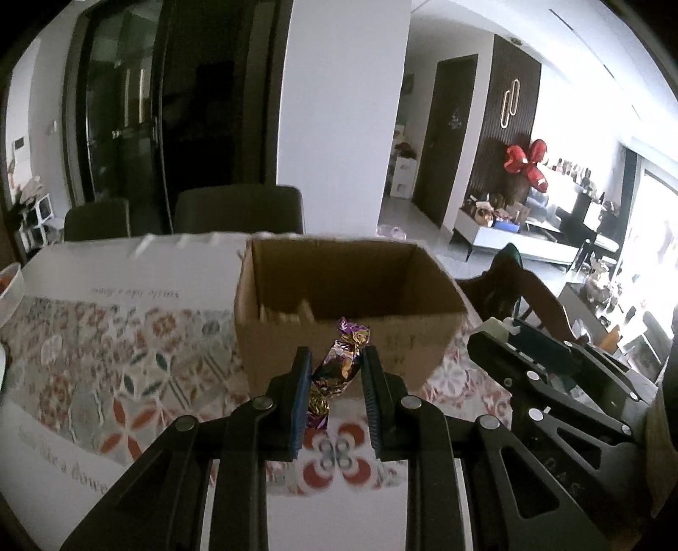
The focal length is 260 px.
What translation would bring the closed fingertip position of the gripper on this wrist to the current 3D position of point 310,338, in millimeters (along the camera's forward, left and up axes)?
(91, 22, -8)

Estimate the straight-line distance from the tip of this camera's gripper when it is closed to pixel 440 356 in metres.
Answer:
0.20

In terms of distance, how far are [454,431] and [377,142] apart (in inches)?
55.08

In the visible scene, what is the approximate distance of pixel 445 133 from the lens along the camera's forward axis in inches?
96.55

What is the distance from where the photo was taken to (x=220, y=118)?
114.9 centimetres

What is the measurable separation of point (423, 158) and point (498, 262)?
116.91 inches

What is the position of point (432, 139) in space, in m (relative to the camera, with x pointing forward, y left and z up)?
(2.722, -1.209, 1.870)

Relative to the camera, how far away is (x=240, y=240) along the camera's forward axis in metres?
0.61

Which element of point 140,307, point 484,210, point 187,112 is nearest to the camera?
point 140,307

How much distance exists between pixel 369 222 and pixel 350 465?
1.39 m

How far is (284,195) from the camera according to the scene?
2.150 feet

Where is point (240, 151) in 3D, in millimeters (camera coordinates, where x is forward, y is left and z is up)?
(1286, 552, 794)

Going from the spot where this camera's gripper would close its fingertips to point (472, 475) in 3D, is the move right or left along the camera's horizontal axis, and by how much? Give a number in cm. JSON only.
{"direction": "right", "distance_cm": 4.0}

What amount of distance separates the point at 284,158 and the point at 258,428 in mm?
1348

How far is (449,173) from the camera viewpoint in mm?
2467

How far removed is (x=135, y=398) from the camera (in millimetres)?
256

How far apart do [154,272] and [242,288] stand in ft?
1.28

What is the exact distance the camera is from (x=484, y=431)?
0.06m

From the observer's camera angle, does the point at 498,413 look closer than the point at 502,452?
No

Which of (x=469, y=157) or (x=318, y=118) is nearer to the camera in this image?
(x=318, y=118)

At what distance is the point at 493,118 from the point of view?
1.67m

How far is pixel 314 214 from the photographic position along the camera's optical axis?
1417mm

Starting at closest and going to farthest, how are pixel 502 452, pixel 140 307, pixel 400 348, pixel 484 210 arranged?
pixel 502 452
pixel 400 348
pixel 140 307
pixel 484 210

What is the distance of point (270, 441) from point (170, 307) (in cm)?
43.7

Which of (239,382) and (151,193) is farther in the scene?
(151,193)

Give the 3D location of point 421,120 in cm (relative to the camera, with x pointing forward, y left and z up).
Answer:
(287.3, -116.3, 229.0)

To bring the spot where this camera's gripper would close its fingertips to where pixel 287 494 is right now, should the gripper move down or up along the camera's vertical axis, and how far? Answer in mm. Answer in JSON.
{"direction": "down", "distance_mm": 183}
